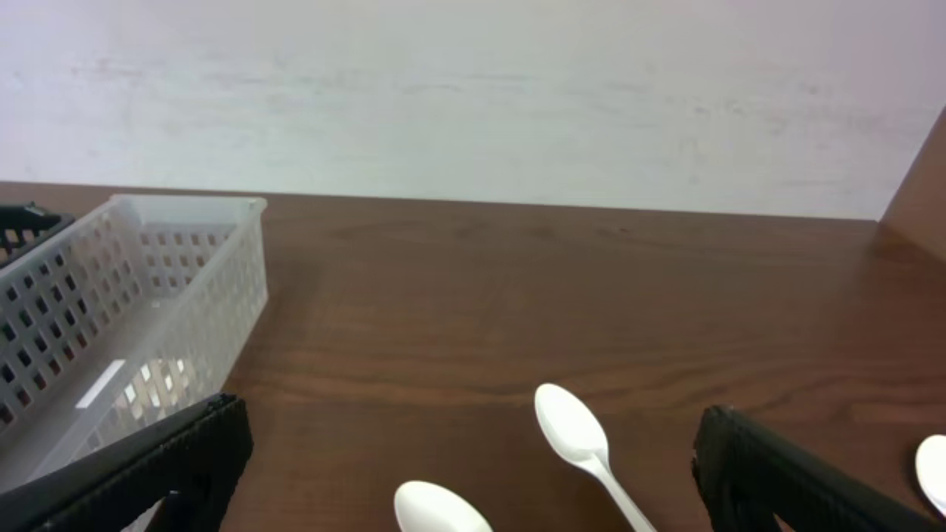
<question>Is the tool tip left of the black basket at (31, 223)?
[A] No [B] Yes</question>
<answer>A</answer>
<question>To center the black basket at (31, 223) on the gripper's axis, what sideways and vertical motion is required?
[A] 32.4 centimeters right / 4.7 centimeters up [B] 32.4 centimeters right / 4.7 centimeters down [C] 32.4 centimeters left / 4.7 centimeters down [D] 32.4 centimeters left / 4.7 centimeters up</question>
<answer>C</answer>
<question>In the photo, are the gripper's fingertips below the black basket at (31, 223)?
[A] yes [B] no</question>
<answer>A</answer>
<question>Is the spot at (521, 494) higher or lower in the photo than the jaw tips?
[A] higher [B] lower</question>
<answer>B</answer>
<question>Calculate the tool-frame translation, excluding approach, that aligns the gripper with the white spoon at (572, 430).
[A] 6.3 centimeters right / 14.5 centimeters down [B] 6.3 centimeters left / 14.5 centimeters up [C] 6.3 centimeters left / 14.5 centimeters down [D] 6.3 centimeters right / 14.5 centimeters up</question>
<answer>A</answer>
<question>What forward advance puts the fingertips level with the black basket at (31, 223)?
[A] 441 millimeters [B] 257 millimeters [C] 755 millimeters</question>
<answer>B</answer>
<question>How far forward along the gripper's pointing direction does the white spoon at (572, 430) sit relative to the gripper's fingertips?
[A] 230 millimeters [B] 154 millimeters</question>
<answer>B</answer>
